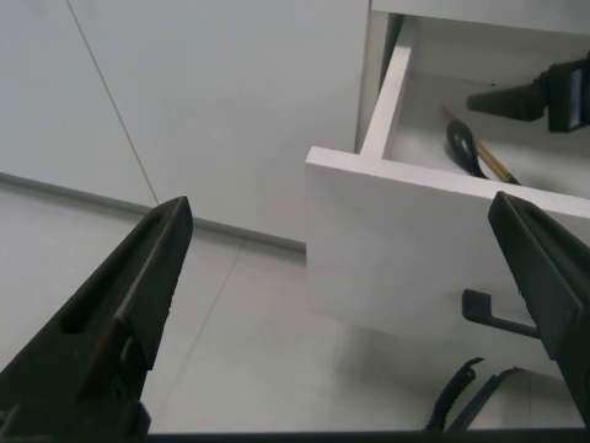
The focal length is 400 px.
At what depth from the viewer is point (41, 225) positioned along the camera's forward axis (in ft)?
3.02

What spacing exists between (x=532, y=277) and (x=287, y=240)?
0.73 m

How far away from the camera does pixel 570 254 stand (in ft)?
0.31

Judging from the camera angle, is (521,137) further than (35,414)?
Yes

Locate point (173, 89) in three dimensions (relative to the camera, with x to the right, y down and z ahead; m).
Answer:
(-0.167, -0.183, 0.563)

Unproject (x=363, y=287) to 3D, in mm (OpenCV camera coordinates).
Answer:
(57, 55, 328)

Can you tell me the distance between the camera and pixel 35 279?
831mm

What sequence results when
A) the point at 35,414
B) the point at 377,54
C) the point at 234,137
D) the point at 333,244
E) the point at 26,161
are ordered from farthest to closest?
the point at 26,161, the point at 234,137, the point at 377,54, the point at 333,244, the point at 35,414

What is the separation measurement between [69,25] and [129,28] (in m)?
0.09

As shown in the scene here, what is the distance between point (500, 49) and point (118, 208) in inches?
32.74

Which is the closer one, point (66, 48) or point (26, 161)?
point (66, 48)

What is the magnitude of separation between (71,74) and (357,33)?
1.400ft

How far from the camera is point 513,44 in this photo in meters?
0.57

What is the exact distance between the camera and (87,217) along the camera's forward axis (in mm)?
929

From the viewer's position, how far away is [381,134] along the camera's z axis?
1.074ft

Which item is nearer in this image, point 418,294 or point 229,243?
point 418,294

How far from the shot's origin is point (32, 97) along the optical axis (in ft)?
2.16

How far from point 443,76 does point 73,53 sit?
21.78 inches

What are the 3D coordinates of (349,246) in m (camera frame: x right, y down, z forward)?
(0.041, 0.019, 0.293)

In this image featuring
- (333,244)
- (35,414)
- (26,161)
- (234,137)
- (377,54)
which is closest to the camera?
(35,414)

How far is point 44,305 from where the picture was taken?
793mm

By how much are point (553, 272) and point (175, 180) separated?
0.69 metres

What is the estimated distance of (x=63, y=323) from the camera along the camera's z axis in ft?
0.27
